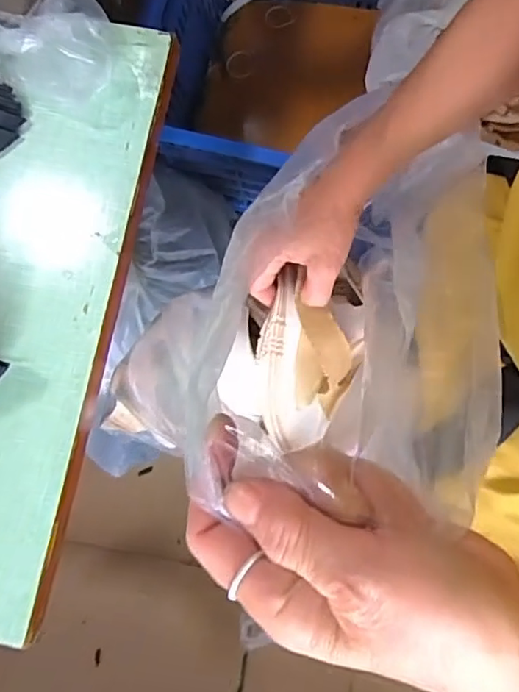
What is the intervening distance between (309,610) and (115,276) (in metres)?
0.371

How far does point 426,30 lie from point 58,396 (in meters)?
0.617

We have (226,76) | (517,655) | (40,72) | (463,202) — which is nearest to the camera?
(517,655)

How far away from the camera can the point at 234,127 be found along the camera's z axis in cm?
95.0

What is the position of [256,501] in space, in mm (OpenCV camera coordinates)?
(-1, 50, 215)

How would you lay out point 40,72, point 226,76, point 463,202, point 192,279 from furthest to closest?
point 226,76
point 192,279
point 40,72
point 463,202

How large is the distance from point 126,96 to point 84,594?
1.028 meters

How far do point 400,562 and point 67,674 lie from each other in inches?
48.19

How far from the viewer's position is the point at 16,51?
1.496 ft

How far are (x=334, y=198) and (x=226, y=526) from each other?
0.837ft

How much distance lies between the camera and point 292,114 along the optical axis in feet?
3.068

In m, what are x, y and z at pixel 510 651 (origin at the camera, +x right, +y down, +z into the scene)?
(0.076, 0.088, 0.192)

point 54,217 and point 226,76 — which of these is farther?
point 226,76

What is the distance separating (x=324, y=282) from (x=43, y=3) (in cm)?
35.7

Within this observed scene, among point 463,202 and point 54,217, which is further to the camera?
point 54,217

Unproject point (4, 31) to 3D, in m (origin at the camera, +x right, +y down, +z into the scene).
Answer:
(-0.224, -0.277, 0.450)

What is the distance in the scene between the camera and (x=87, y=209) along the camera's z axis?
19.38 inches

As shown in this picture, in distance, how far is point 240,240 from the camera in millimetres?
363

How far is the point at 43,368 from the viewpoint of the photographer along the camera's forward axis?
0.492 m

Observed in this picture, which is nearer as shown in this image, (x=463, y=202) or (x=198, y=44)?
(x=463, y=202)

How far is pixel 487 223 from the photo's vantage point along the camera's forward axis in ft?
1.224

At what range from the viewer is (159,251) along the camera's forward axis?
0.737m

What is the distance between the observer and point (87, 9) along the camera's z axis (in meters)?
0.474
